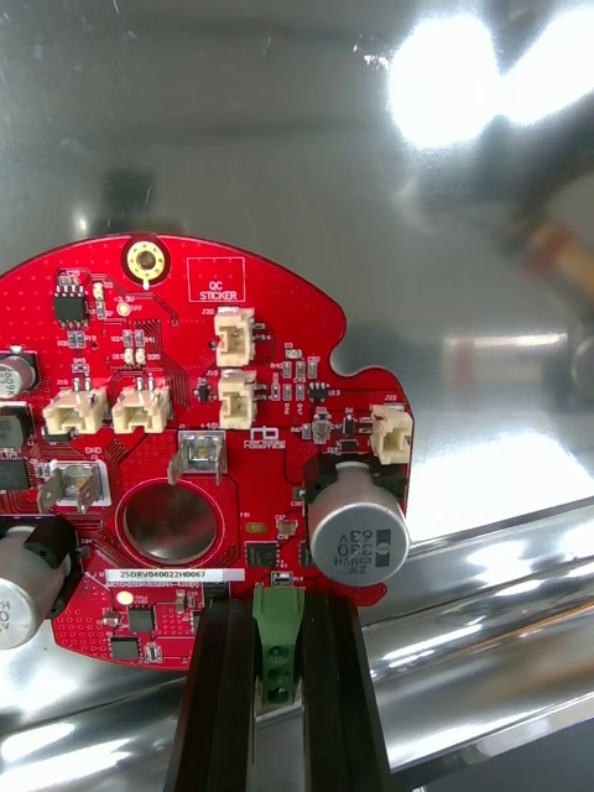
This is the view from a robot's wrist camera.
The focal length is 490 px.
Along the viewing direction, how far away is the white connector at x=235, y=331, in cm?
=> around 9.1 cm
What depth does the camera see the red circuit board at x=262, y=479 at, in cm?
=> around 10.1 cm
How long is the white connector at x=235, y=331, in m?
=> around 0.011 m
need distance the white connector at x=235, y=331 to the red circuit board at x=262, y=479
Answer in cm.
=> around 3.2 cm
